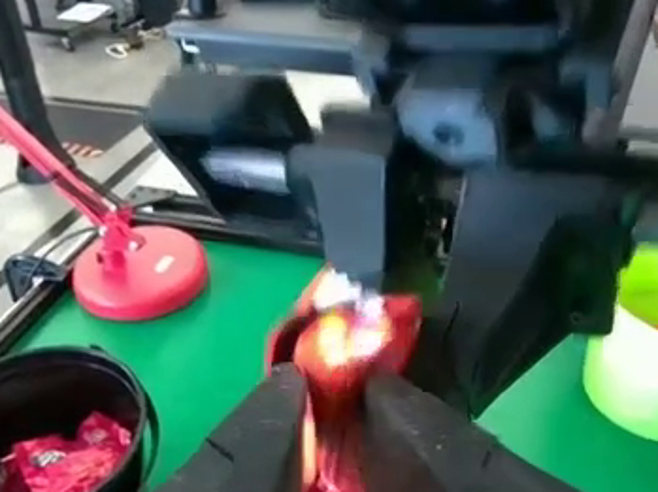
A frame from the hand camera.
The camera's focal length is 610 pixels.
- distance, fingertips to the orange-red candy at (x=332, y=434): 9 millimeters
